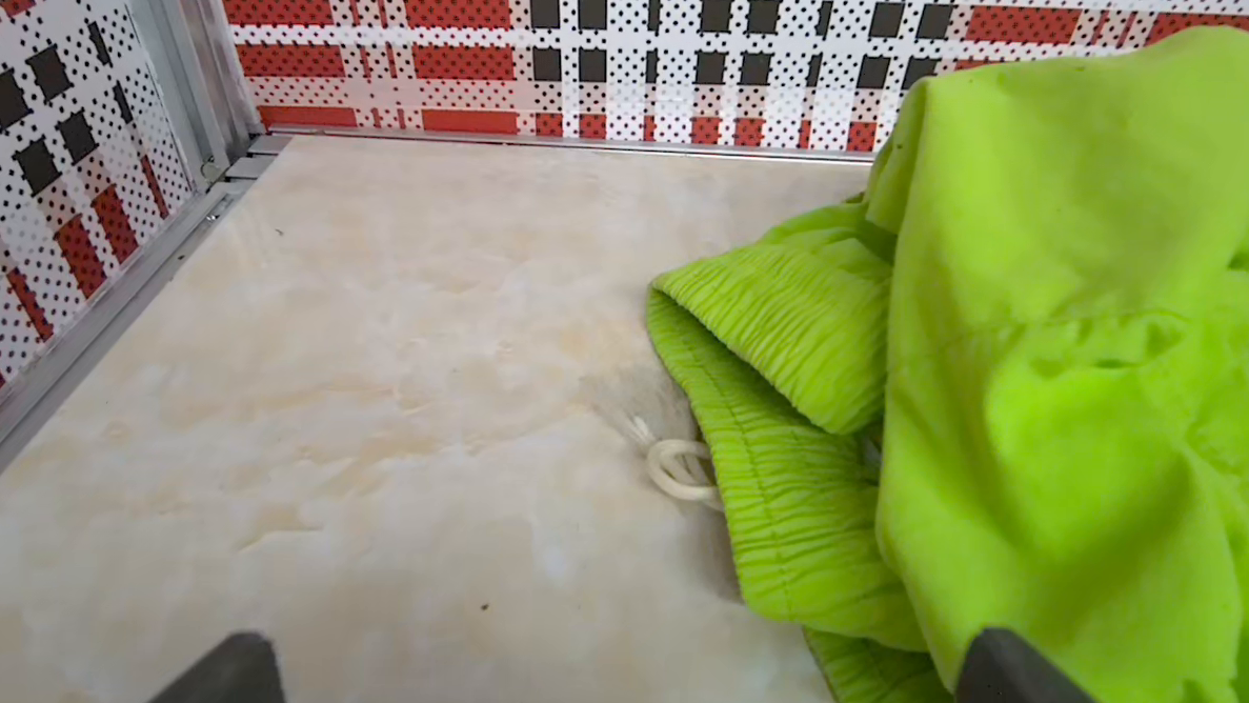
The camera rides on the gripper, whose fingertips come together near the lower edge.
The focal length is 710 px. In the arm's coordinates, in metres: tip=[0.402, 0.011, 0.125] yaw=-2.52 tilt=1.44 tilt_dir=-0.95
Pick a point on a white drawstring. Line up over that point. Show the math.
White drawstring: at (676, 463)
Going straight down, the gripper lands: below the image
Gap right in the image ~ 0.024 m
Gap up in the image ~ 0.132 m
Image right, in the arm's axes = (cos(yaw), sin(yaw)) = (cos(-2.52), sin(-2.52)) = (-0.813, -0.582)
Image up, in the arm's axes = (-sin(yaw), cos(yaw)) = (0.582, -0.813)
Move = gap right * image right + gap up * image up = 0.024 * (-0.813, -0.582) + 0.132 * (0.582, -0.813) = (0.057, -0.121) m
New position = tip + move = (0.402, 0.011) + (0.057, -0.121) = (0.459, -0.110) m
Length of the move = sqrt(0.057**2 + (-0.121)**2) = 0.134 m
Lined up before moving (within 0.02 m)? 0.134 >= 0.02, so no
